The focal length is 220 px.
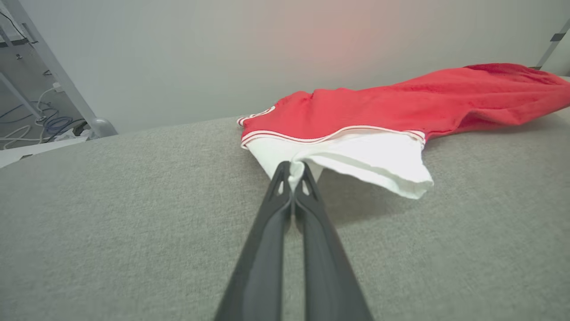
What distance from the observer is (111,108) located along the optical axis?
0.500 meters

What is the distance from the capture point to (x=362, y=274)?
0.141 meters

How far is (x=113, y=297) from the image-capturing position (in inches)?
5.32

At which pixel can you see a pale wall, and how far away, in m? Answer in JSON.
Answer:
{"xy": [223, 54], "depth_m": 0.453}

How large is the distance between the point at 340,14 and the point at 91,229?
50.7 centimetres

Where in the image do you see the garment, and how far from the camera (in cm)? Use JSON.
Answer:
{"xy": [401, 107], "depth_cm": 25.8}

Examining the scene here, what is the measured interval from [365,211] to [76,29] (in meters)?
0.569

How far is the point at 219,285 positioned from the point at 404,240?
0.434 feet

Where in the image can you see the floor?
[58,98]

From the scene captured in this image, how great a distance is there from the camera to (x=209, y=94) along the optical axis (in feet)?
1.678

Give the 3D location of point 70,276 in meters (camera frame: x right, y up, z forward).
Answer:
(-0.154, -0.089, 0.145)

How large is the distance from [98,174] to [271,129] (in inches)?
7.40

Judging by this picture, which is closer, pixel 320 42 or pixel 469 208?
pixel 469 208

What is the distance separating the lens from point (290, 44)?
0.459 metres

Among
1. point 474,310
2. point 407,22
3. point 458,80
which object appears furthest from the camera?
point 407,22

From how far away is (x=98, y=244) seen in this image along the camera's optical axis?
162 millimetres

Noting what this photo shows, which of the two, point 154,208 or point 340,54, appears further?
point 340,54

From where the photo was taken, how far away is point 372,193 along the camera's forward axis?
18.6 cm

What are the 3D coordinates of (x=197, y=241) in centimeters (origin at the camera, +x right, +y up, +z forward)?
(-6.6, -6.7, 16.0)

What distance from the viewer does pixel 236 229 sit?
166 millimetres
